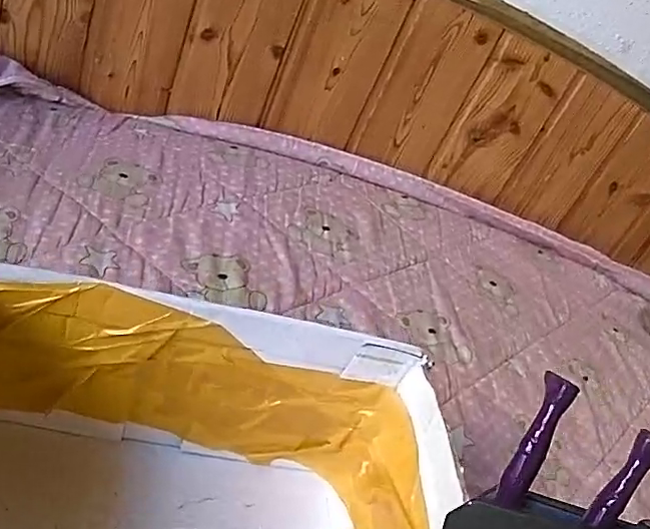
### Out of the surface at 522,104 and the surface at 281,293, which one is the farther away? Reply in plain English.
Of the surface at 522,104 and the surface at 281,293, the more remote from the camera is the surface at 522,104.

### What's the distance to the surface at 240,422 from the camera position? Reply in plain English.
The camera sees the surface at 240,422 at a depth of 12.5 in.

### Looking at this photo, what's the depth of the surface at 64,469? Reply in plain English.
The depth at the surface at 64,469 is 11.4 in.

### What's the range from the camera to the surface at 617,150? Reply in plain English.
The camera's distance to the surface at 617,150 comes out to 25.0 in.

